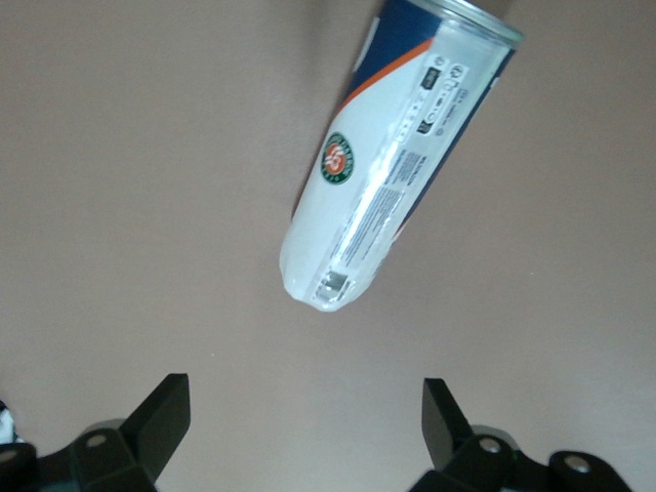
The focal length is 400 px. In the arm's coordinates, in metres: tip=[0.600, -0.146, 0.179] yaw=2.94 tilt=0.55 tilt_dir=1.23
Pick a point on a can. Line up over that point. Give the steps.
Can: at (434, 56)
Where the gripper would land: (329, 241)
Gap right in the image ≈ 0.051 m
Gap up in the image ≈ 0.109 m
Image right, in the arm's axes = (cos(yaw), sin(yaw)) = (cos(2.94), sin(2.94)) = (-0.980, 0.200)
Image up, in the arm's axes = (-sin(yaw), cos(yaw)) = (-0.200, -0.980)
Move = gap right × image right + gap up × image up = 0.051 × (-0.980, 0.200) + 0.109 × (-0.200, -0.980) = (-0.072, -0.097) m
Goal = tip + move = (0.600, -0.146) + (-0.072, -0.097) = (0.528, -0.243) m
Distance to move = √((-0.072)² + (-0.097)²) = 0.121 m
Already lined up (within 0.02 m)? 0.121 ≥ 0.02, so no
